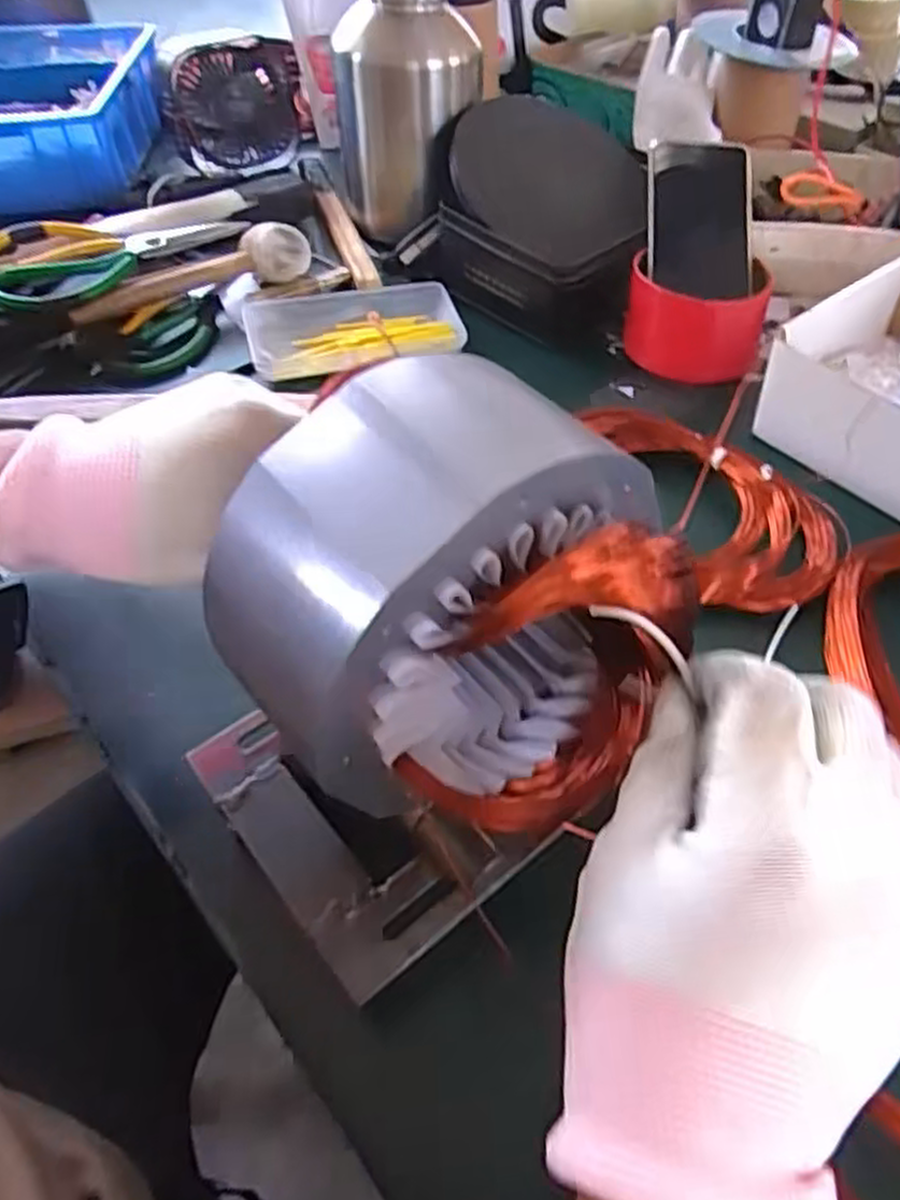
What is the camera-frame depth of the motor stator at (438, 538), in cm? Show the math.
Edge pixels: (573, 415), (318, 789)
Actual size parallel to the image plane ≈ 16.0 cm
Size in the image = √((573 - 318)² + (789 - 415)²) = 453 px
Focal length ≈ 810 px
Distance from the camera = focal length × actual size / size in the image = 810 × 16.0 / 453 = 28.6 cm
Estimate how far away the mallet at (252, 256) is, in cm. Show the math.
Edge pixels: (69, 312), (311, 262)
Actual size parallel to the image plane ≈ 19.2 cm
Size in the image = √((311 - 69)² + (312 - 262)²) = 247 px
Distance from the camera = focal length × actual size / size in the image = 810 × 19.2 / 247 = 63.0 cm
